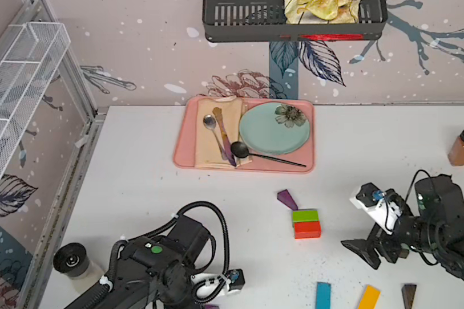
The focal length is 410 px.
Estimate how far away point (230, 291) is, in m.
0.744
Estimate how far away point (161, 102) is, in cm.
125.7
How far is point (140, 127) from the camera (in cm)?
120.0
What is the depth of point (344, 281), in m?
0.897
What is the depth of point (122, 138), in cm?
116.1
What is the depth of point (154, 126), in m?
1.197
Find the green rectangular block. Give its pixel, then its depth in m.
(297, 215), 0.983 m
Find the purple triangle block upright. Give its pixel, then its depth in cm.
(284, 196), 100.6 cm
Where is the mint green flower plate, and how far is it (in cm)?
(274, 127), 116.5 cm
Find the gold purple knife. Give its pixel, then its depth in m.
(217, 110), 1.216 m
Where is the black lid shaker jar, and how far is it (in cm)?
(76, 261), 81.0 cm
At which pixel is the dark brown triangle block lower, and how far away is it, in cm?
(408, 289), 85.9 cm
